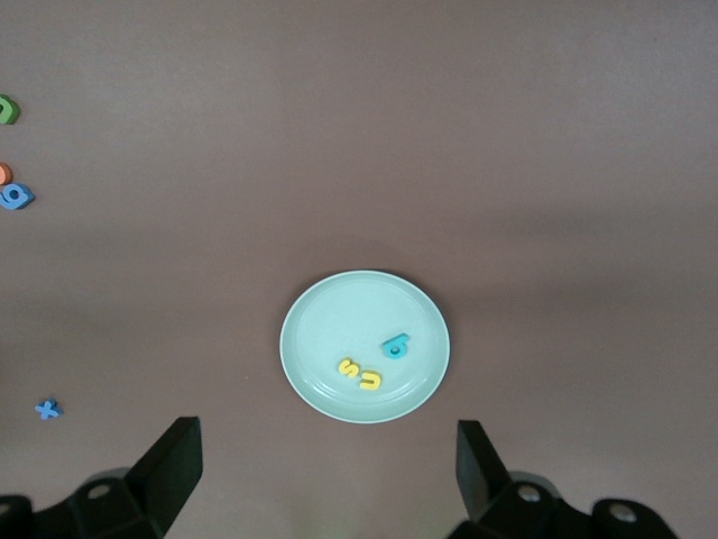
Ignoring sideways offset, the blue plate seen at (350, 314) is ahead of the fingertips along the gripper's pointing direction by 13.8 inches.
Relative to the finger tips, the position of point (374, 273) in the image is higher.
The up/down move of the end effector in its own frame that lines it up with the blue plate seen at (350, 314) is 1.3 inches down.
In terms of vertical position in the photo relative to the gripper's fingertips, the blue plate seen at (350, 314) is further up.
